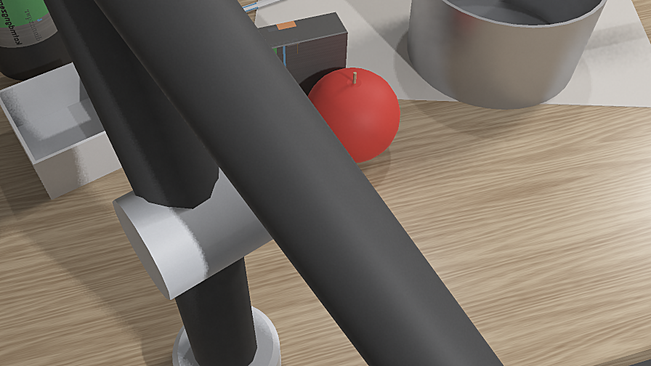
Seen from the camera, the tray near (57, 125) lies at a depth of 57.1 centimetres.
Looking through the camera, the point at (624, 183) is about 54.7 centimetres away.
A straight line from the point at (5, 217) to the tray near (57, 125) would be 9.8 centimetres long.
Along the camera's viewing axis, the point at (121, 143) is 26.4 centimetres out.
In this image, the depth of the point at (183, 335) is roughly 41.7 centimetres.
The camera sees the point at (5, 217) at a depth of 51.3 centimetres.
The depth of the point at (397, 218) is 52.0 centimetres.
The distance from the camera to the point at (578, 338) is 45.8 centimetres.
